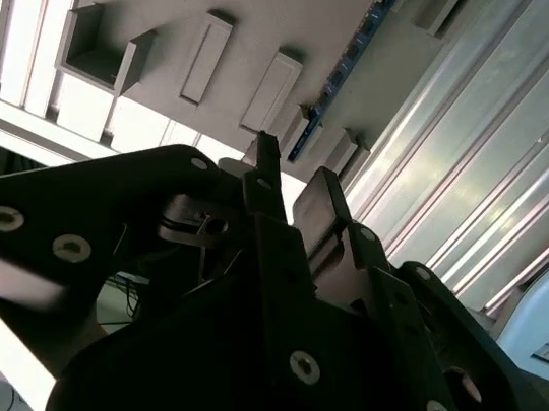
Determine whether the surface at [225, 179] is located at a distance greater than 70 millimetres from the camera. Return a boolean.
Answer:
True
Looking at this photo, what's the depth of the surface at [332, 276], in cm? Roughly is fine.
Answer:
12 centimetres.
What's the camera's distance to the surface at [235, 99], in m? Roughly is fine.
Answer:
Approximately 0.26 metres.
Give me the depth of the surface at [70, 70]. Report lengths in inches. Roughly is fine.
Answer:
Estimated at 9 inches.
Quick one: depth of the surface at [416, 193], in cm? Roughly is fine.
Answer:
That's 31 centimetres.
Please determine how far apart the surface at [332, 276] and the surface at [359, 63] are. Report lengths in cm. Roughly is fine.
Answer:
It comes to 18 centimetres.
